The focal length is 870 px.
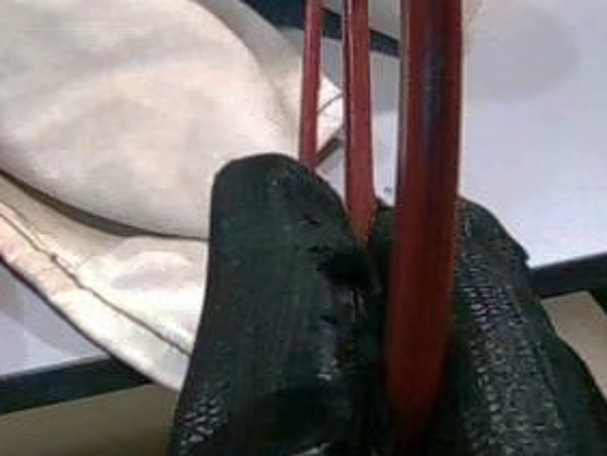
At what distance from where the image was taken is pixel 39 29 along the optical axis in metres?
0.306

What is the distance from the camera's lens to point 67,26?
0.307m

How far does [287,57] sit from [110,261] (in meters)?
0.123

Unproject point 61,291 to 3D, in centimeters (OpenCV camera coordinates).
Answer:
(-7.3, 1.9, 26.5)

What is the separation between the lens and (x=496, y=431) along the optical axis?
0.057 meters

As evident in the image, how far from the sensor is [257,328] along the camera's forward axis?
6.3cm

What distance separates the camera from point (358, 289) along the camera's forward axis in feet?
0.225

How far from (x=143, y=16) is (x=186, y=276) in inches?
4.29

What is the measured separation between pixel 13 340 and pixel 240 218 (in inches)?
7.89

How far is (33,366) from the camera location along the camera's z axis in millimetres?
251

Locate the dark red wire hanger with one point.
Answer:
(414, 67)

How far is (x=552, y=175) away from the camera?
1.106 ft

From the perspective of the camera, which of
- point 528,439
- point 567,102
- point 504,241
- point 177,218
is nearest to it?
point 528,439

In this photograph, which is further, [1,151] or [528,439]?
[1,151]

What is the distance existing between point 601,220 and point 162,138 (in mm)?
161

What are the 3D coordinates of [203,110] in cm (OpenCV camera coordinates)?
(-3.3, -3.9, 28.7)

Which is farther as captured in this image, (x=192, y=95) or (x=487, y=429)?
(x=192, y=95)

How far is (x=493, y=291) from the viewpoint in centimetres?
6.8
